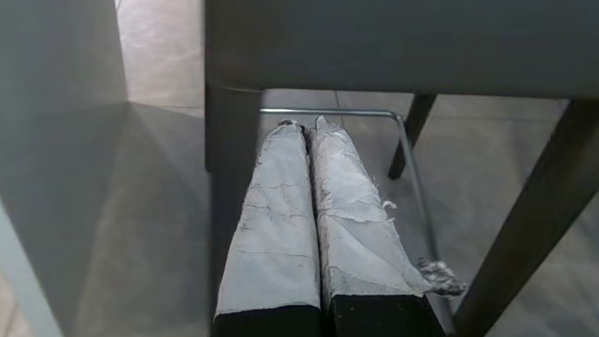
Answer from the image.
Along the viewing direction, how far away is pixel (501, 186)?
Approximately 1119mm.
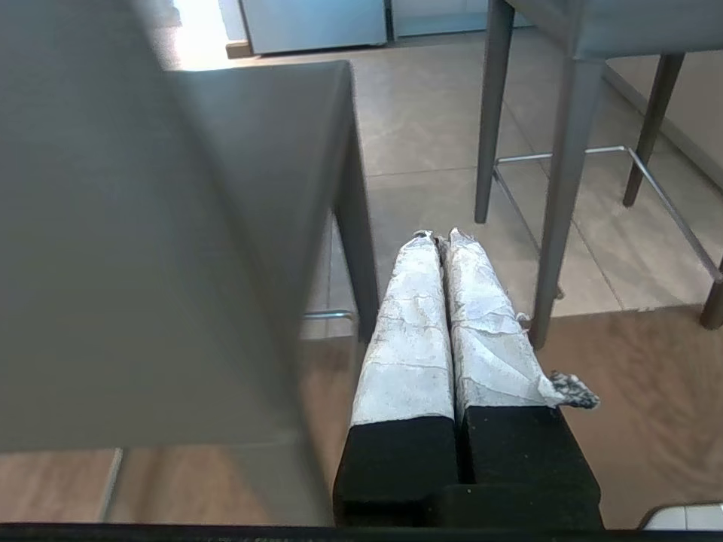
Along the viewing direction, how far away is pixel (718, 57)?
Approximately 1122mm.
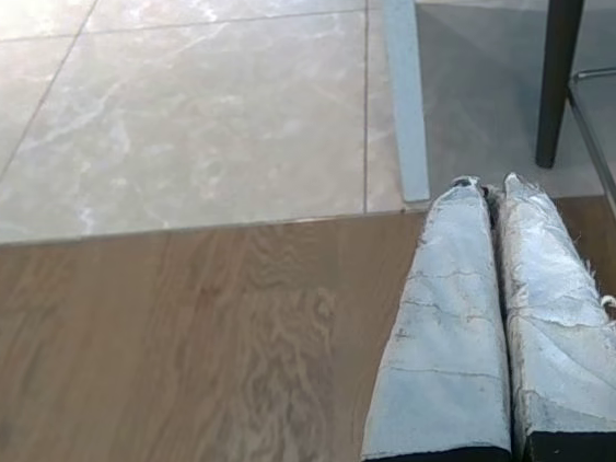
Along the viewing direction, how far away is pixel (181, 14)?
Approximately 1604mm.
